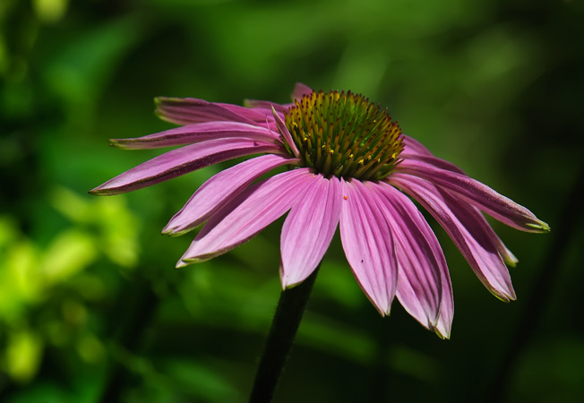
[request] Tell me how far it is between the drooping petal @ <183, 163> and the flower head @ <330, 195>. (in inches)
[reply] 1.2 in
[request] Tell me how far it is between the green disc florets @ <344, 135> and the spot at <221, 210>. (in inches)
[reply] 1.7 in
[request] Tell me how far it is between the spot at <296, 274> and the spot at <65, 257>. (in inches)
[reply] 5.3 in
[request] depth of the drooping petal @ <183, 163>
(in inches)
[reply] 7.2 in
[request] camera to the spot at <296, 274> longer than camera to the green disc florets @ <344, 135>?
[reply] nope
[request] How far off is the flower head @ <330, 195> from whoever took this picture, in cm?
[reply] 18.6 cm
